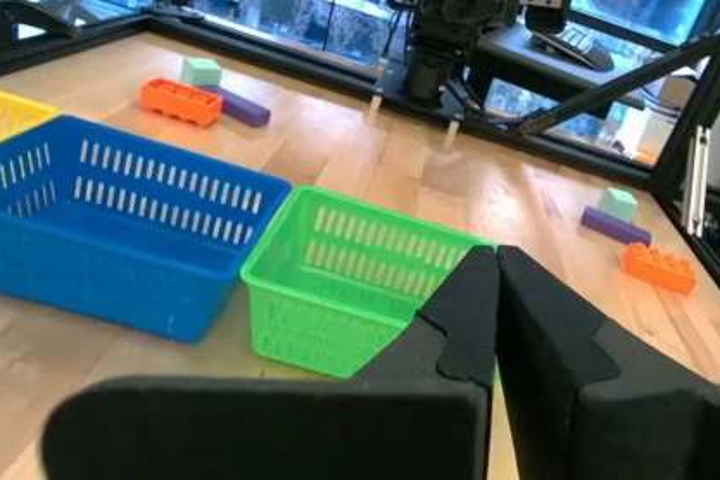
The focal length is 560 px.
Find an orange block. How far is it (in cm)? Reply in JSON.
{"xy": [180, 101], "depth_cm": 52.8}
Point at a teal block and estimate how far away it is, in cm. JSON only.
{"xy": [202, 73], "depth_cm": 59.0}
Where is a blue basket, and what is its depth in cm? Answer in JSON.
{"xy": [95, 221], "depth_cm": 36.1}
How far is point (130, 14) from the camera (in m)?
0.710
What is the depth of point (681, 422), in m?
0.037
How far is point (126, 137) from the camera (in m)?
0.361
